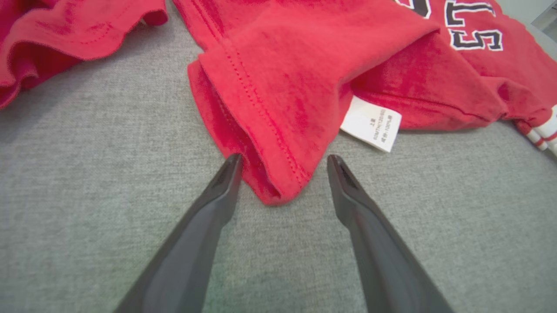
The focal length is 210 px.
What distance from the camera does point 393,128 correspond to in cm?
12.3

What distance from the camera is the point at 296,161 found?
9.6cm

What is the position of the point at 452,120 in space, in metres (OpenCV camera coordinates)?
(0.107, -0.018, 0.127)

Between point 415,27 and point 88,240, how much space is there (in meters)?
0.182

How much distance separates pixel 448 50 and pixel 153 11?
6.68 inches

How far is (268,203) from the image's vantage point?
0.096m

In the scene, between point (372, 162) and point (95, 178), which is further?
point (372, 162)

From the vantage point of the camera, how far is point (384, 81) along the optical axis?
126 mm

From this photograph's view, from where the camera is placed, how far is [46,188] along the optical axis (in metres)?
0.085

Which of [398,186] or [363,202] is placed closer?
[363,202]

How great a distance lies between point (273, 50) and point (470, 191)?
14.3cm

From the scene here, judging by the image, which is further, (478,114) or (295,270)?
(478,114)

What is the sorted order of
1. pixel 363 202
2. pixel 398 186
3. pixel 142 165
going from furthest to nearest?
pixel 398 186 → pixel 142 165 → pixel 363 202

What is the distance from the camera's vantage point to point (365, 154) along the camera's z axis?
0.121 m

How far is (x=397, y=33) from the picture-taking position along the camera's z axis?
0.353 feet

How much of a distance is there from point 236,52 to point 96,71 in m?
0.081

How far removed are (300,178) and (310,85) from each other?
0.042 meters

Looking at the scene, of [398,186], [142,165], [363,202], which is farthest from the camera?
[398,186]

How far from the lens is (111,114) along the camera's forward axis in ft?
0.340

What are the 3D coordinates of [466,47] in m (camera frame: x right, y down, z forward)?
(0.150, -0.081, 0.163)

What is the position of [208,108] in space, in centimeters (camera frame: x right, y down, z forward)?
(-3.5, -2.0, 10.7)

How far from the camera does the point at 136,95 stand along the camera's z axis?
0.111 m
